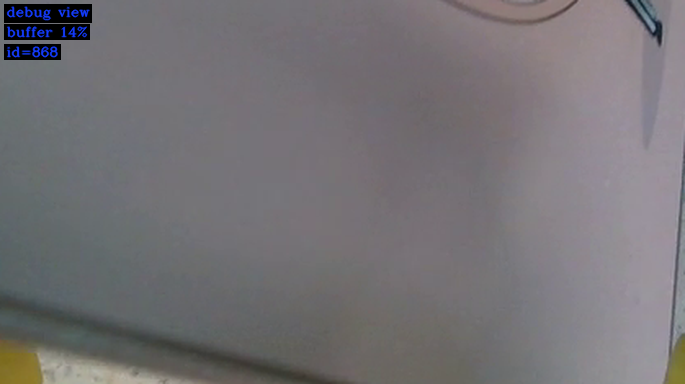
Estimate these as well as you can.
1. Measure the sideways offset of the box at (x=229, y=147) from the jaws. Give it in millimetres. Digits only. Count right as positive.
-14
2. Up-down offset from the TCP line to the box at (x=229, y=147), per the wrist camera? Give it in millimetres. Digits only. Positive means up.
37
